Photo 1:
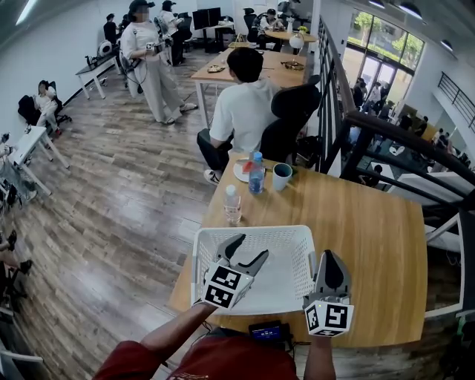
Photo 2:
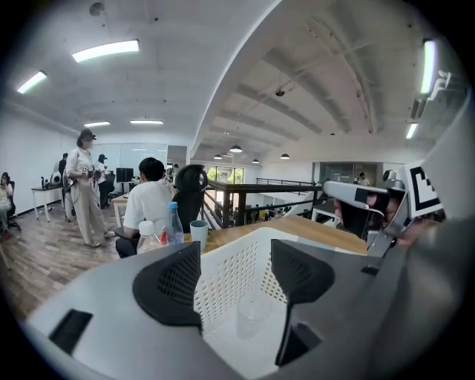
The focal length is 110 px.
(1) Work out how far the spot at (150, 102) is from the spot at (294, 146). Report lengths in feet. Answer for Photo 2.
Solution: ~24.0 ft
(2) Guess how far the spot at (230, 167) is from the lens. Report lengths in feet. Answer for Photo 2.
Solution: ~23.3 ft
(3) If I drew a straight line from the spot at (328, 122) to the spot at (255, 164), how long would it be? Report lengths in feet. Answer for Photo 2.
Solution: ~15.4 ft
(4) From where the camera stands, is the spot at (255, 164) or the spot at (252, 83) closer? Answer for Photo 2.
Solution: The spot at (252, 83)
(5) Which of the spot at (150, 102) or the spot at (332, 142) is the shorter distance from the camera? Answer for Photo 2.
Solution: The spot at (150, 102)
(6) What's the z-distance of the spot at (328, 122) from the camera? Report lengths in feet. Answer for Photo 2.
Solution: ~12.3 ft
